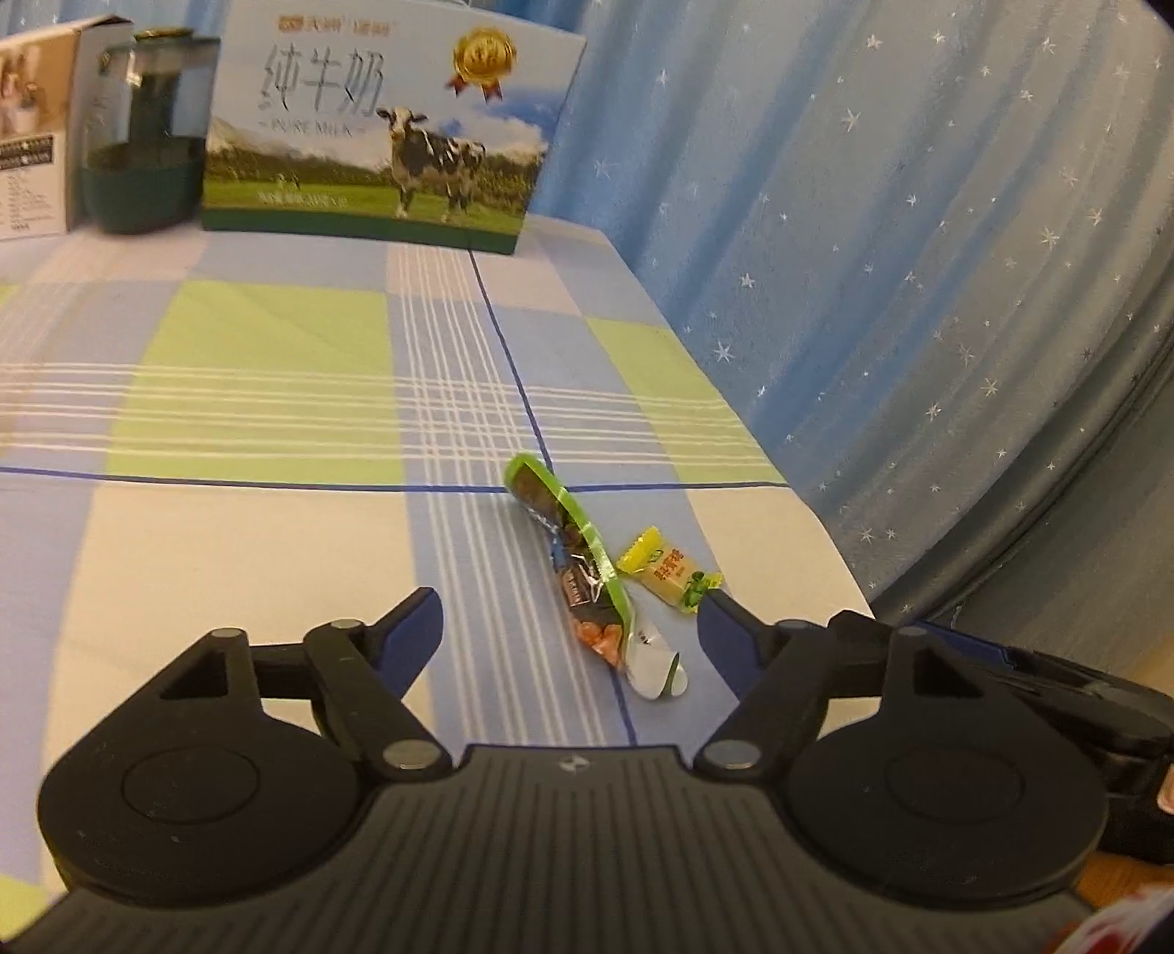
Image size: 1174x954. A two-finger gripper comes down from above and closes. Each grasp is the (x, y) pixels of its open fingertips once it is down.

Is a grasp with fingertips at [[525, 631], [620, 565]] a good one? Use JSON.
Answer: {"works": true}

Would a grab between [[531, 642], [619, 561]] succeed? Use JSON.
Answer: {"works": true}

